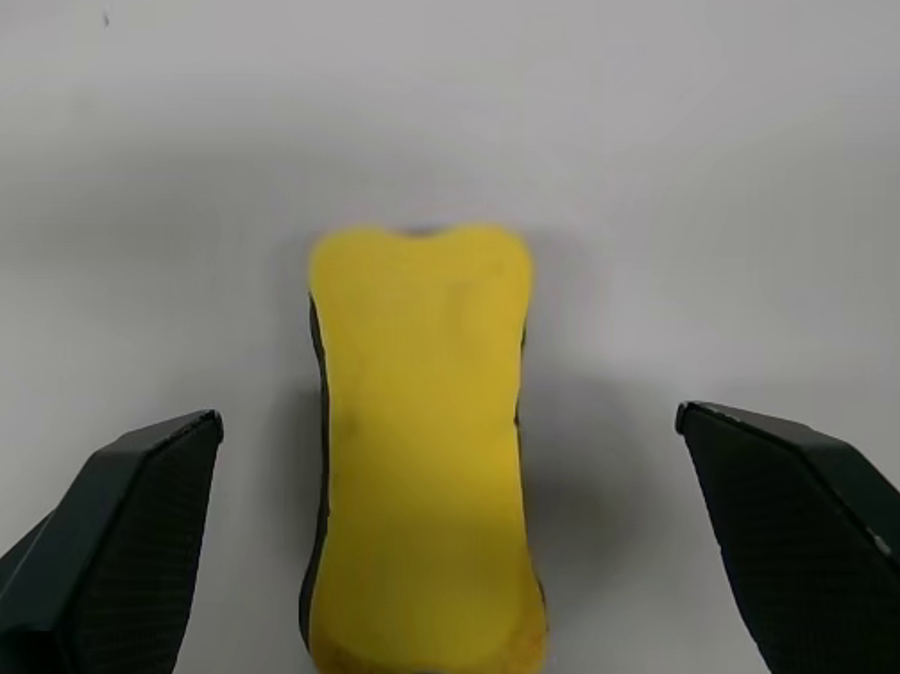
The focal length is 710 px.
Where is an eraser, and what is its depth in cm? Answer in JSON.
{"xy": [421, 454], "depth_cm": 10.5}
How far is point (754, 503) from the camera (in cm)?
8.4
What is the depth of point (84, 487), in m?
0.071
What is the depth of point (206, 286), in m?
0.135
